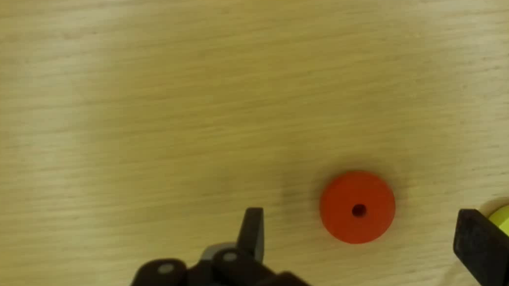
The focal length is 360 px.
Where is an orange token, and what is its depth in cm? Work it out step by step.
Location: (357, 202)
Edges: (320, 207), (395, 207)
Size in the image = 395 - 320 = 75 px
Real size: about 3.6 cm
Depth = focal length * real size / size in the image = 360 * 3.6 / 75 = 17.3 cm
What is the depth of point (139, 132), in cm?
16.7
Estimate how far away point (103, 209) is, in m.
0.18
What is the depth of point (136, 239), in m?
0.18
